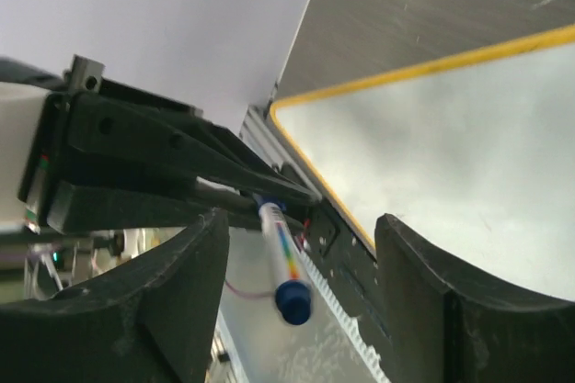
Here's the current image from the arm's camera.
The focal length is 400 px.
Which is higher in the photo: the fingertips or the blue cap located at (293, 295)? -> the fingertips
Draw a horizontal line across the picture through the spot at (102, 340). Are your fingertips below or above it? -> above
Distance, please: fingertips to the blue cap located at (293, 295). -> 4.5 cm
